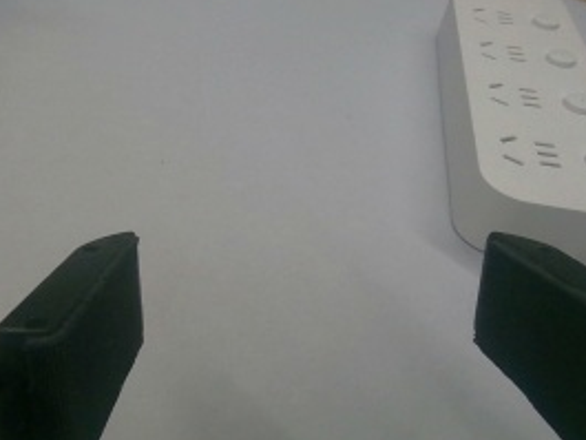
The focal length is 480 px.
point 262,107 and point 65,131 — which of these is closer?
point 65,131

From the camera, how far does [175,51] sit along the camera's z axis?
29.3 centimetres

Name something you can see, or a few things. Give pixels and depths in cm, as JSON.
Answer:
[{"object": "power strip", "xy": [545, 107], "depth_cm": 22.3}]

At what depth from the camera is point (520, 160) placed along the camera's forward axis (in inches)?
7.67

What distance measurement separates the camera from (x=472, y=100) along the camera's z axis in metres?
0.222

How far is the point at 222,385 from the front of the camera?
15.2 cm

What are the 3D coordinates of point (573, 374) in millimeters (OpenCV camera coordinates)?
(43, 24, 77)

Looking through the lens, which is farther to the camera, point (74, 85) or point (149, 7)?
point (149, 7)

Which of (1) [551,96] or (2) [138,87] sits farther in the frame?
(2) [138,87]

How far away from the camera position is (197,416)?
144 millimetres

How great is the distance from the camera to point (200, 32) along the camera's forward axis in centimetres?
31.4

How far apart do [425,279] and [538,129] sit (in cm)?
8.2

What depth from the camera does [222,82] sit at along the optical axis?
0.274m

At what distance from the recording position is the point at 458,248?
203mm

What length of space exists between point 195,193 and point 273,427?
10.7cm

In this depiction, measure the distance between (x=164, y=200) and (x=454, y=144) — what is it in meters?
0.135

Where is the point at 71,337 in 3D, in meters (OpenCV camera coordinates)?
(-0.030, 0.016, 0.063)

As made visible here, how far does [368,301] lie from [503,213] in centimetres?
6.0
